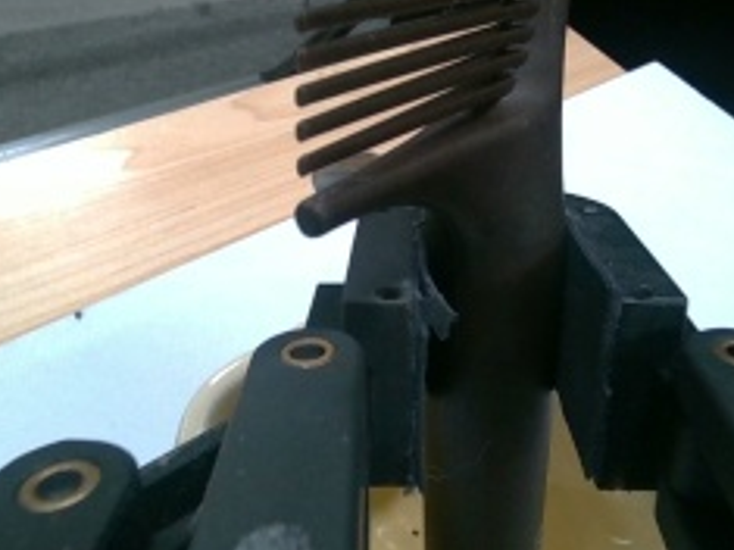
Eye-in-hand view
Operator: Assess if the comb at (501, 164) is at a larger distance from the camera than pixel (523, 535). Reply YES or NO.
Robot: NO
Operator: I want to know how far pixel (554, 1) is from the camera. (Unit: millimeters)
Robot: Maybe 81 millimeters.
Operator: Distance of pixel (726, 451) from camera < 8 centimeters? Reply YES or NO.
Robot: YES
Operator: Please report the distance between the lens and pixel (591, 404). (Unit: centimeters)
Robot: 8.4 centimeters, roughly.
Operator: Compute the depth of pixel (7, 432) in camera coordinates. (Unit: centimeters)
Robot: I'd estimate 22.1 centimeters.
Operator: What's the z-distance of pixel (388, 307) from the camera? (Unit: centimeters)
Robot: Roughly 8.0 centimeters from the viewpoint.
